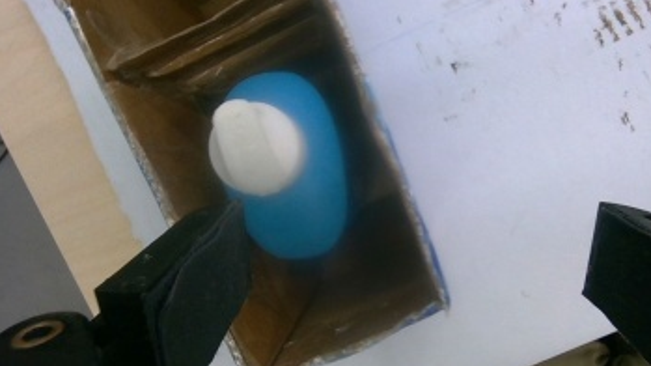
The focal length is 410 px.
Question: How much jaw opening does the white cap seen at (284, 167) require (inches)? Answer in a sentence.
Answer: From the image, the width of the white cap seen at (284, 167) is estimated at 1.3in.

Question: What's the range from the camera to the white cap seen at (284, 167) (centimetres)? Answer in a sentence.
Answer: From where the picture was taken, the white cap seen at (284, 167) is about 14.2cm away.

